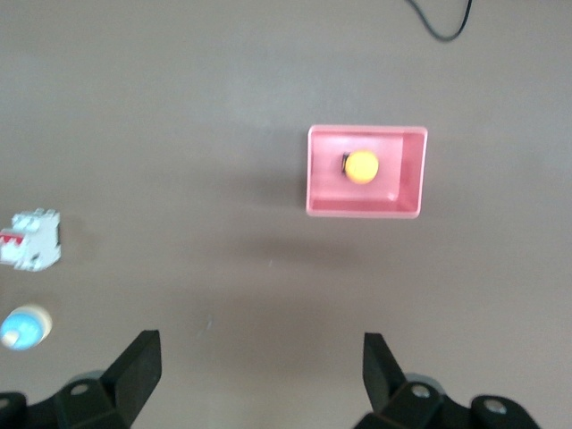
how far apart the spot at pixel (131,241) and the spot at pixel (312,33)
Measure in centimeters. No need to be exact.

Approx. 40 centimeters.

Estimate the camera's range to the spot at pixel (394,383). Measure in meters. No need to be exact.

Approx. 0.11 meters.

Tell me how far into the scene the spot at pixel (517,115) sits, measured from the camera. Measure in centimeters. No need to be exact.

Approx. 48 centimeters.

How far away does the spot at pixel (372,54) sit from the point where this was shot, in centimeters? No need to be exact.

Approx. 47 centimeters.

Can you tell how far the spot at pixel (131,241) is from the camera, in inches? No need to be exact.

Approx. 21 inches.

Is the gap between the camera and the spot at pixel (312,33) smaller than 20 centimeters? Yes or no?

No.

